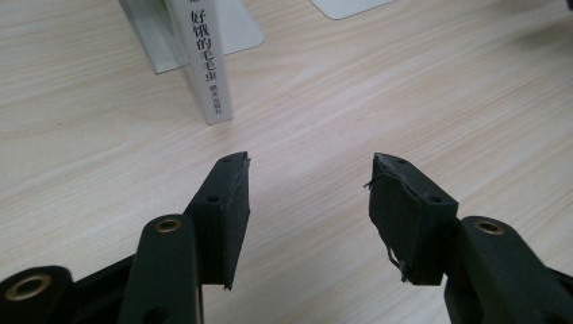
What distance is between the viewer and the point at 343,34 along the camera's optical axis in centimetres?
23.2

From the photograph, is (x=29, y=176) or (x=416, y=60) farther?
(x=416, y=60)

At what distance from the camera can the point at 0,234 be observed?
14.3cm

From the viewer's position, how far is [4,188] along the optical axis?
15.4cm

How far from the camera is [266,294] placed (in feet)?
0.45

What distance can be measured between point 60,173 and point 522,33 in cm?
35.6

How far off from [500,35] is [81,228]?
0.33 metres

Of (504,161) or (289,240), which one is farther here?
(504,161)

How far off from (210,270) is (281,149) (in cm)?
10.9

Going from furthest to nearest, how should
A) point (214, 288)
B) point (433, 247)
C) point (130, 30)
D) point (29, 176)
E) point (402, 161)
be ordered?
point (130, 30)
point (29, 176)
point (214, 288)
point (402, 161)
point (433, 247)

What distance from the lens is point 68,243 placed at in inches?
5.61

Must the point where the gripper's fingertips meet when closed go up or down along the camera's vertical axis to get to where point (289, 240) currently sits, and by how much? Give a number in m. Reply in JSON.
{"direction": "down", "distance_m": 0.033}

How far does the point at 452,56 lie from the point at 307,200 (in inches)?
6.74

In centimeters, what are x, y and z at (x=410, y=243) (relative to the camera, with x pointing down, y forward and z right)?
(2.1, 7.6, 3.2)

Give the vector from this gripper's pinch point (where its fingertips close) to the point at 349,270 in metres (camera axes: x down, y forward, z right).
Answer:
(0.046, 0.031, 0.021)

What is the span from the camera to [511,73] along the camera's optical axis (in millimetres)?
223

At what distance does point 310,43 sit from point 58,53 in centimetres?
18.0

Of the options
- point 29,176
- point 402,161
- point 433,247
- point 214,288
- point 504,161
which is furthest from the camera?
point 504,161

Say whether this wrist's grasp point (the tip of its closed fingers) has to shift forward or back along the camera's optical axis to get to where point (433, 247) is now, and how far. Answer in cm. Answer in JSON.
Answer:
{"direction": "back", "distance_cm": 4.1}

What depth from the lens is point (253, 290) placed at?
0.451ft

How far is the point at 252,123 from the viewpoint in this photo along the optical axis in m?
0.18

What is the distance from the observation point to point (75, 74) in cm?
19.5

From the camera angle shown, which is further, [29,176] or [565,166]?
[565,166]

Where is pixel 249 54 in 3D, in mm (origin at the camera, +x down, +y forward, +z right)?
(-79, 214, -27)

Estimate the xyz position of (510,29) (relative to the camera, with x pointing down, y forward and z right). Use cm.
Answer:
(-11.4, 25.0, 19.2)

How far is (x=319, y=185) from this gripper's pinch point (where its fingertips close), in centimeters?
5.4

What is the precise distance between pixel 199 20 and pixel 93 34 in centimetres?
14.3
